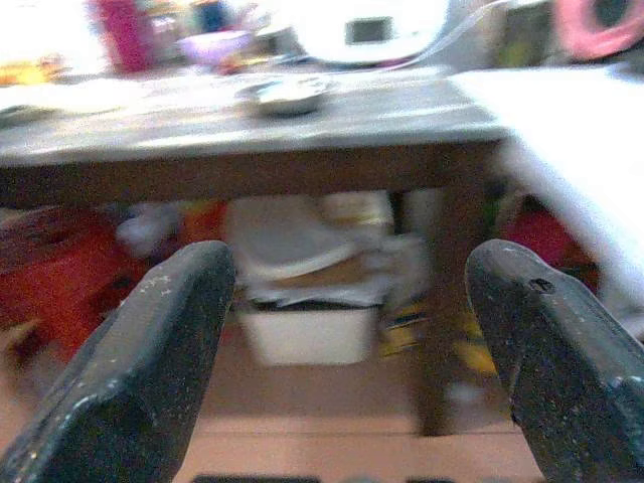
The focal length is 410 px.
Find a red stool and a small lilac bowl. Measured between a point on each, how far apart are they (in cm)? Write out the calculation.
Red stool: at (65, 271), depth ≈ 81.0 cm
Small lilac bowl: at (206, 49), depth ≈ 86.1 cm
Gap across the image ≈ 53.3 cm
Depth gap = 86.1 − 81.0 = 5.1 cm
Total distance = √(gap across the image² + depth gap²) = √(53.3² + 5.1²) = 53.5 cm
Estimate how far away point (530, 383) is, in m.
0.075
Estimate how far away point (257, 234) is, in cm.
101.2
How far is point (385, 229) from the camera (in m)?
1.030
